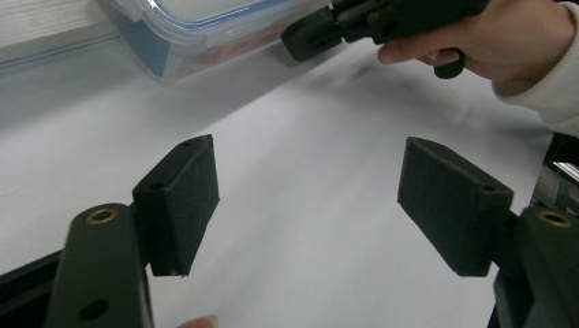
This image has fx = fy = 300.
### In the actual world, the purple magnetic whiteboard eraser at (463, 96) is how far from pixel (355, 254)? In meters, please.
I can't tell, because I don't see any purple magnetic whiteboard eraser.

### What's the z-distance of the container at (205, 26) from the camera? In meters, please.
0.166 m.

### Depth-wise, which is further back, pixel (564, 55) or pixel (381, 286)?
The farther one is pixel (564, 55).

